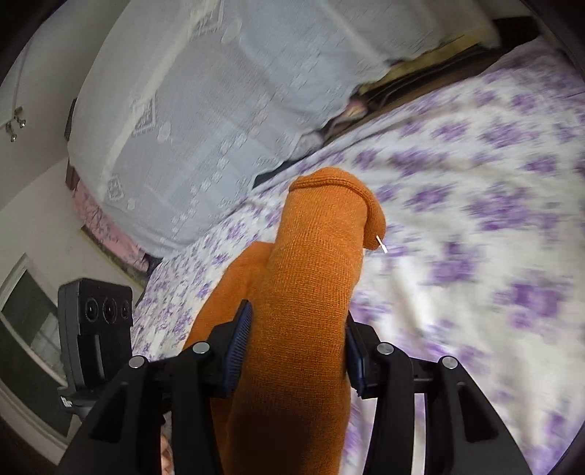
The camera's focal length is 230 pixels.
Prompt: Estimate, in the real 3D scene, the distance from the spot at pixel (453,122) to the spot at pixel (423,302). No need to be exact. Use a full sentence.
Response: The distance from the spot at pixel (453,122) to the spot at pixel (423,302) is 29 centimetres.

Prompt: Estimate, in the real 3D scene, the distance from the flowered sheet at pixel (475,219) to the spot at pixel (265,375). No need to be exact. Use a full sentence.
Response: The distance from the flowered sheet at pixel (475,219) to the spot at pixel (265,375) is 21 centimetres.

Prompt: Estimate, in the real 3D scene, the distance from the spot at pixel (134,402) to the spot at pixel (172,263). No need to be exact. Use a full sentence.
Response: The distance from the spot at pixel (134,402) to the spot at pixel (172,263) is 116 centimetres.

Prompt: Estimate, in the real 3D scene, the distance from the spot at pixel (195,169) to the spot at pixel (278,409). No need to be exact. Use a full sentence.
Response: The distance from the spot at pixel (195,169) to the spot at pixel (278,409) is 86 centimetres.

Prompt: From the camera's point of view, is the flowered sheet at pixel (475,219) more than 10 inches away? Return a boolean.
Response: False

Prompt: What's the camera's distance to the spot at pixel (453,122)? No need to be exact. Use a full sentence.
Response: The camera sees the spot at pixel (453,122) at a depth of 24 centimetres.

